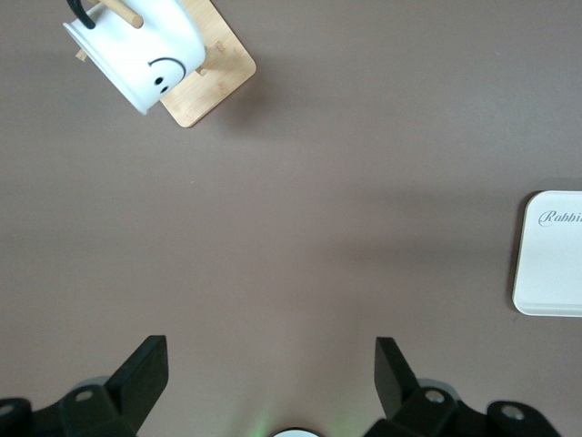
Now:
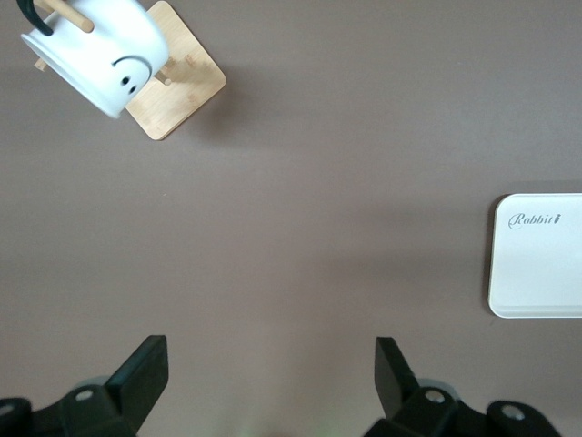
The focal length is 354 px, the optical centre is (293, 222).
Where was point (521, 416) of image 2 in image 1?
on the gripper
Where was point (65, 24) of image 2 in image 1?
[109, 16]
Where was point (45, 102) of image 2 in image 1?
[77, 87]
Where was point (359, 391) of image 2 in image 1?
hidden
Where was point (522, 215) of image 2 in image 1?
[553, 212]
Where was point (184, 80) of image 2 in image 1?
[214, 67]
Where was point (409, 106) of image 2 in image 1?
[442, 98]
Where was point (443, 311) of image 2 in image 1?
[465, 306]
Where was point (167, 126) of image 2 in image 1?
[196, 113]
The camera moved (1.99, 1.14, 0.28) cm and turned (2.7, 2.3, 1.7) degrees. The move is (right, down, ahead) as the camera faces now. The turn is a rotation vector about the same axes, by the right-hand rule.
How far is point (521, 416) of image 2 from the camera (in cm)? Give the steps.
Same point in image 1: it moves with the camera, so can't triangulate
Depth ≈ 9.3 cm
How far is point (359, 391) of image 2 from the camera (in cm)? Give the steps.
Same point in image 1: hidden, so can't triangulate
Depth ≈ 66.0 cm
